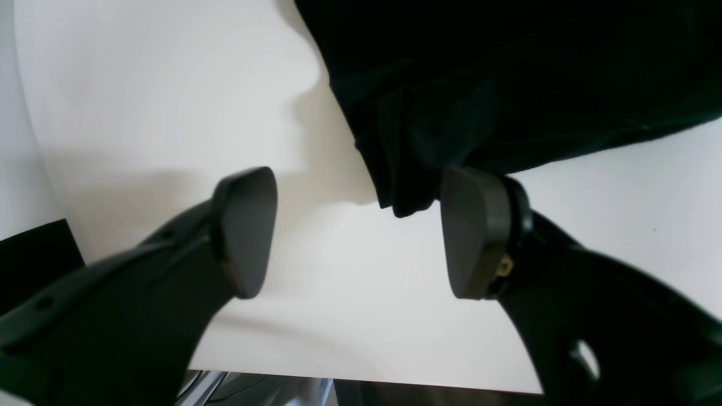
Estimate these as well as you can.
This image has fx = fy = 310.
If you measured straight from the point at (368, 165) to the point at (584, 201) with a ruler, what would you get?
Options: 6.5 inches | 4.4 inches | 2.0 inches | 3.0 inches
4.4 inches

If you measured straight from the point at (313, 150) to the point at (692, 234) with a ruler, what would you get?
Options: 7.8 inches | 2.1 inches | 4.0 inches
7.8 inches

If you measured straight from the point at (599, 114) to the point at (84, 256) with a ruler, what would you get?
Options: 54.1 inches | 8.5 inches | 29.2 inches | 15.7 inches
15.7 inches

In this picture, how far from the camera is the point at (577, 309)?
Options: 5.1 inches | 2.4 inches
2.4 inches

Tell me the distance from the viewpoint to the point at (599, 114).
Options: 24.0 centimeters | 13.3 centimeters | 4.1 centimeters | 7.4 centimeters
13.3 centimeters

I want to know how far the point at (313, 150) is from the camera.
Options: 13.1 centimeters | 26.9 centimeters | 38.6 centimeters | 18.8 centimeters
18.8 centimeters

